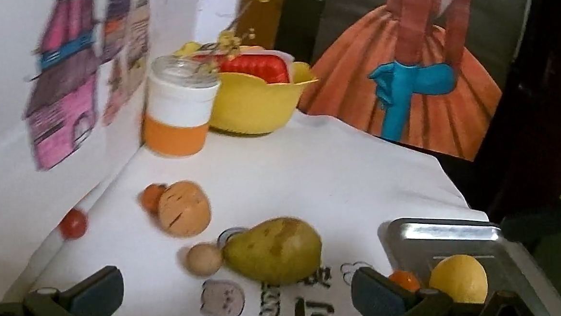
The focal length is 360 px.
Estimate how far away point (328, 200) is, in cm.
40.7
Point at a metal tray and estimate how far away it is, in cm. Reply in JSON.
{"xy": [417, 243], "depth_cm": 35.6}
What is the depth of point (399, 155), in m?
0.590
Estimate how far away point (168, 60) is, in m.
0.405
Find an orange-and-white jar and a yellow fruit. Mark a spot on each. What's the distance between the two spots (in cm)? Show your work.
Orange-and-white jar: pixel (181, 91), depth ≈ 37.3 cm
Yellow fruit: pixel (460, 276), depth ≈ 24.9 cm
Gap in the image plane ≈ 30.1 cm
Depth gap = 37.3 − 24.9 = 12.4 cm
Distance = √(gap in the image plane² + depth gap²) = √(30.1² + 12.4²) = 32.6 cm
